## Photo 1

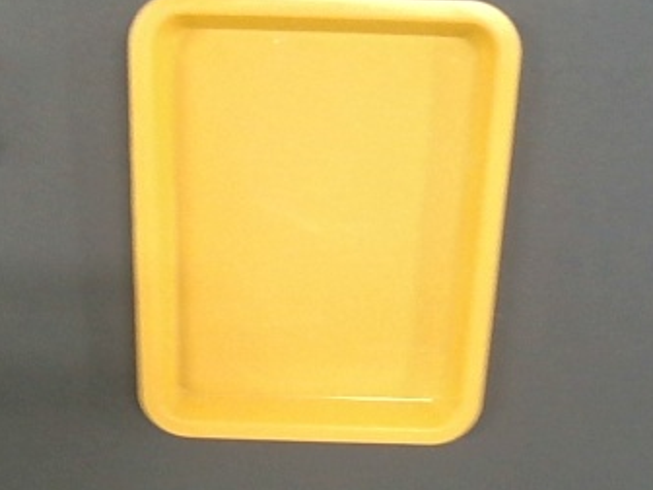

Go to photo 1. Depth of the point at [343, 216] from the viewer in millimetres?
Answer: 575 millimetres
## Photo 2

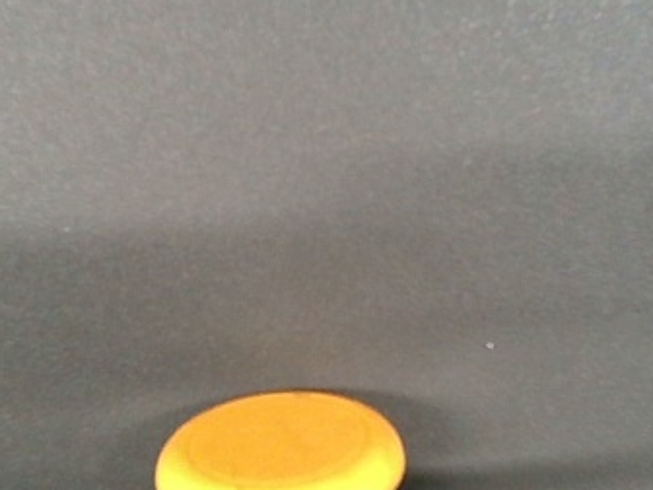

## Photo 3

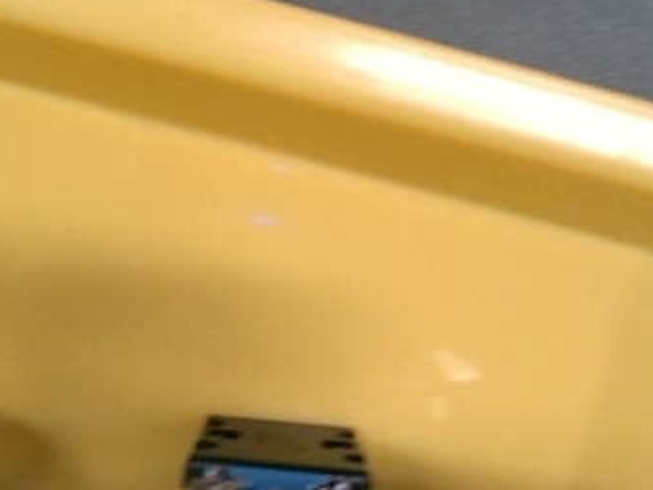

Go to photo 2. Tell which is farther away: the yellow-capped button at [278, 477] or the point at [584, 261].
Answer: The point at [584, 261]
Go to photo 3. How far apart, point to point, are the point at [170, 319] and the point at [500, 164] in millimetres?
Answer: 75 millimetres
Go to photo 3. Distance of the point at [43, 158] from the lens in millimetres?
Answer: 155 millimetres
